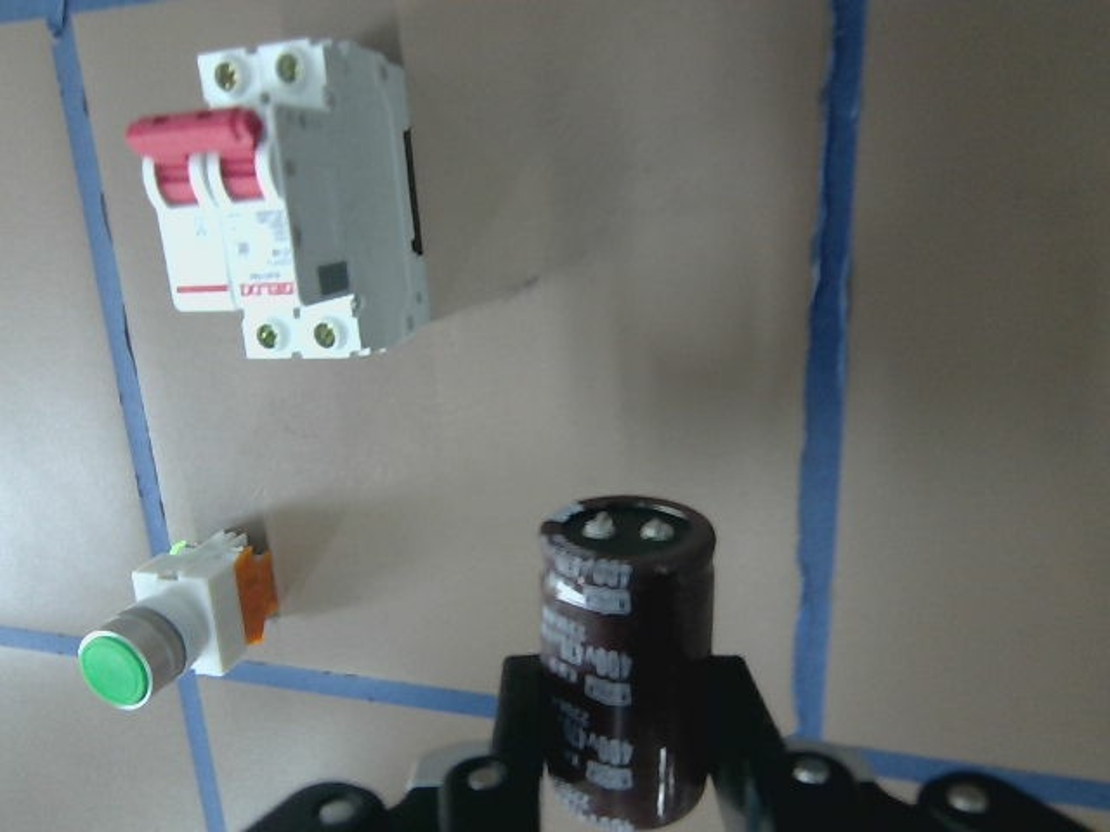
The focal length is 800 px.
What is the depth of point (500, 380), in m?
0.247
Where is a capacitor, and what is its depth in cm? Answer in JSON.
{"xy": [626, 628], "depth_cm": 13.0}
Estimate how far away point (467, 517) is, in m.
0.264
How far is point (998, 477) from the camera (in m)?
0.214
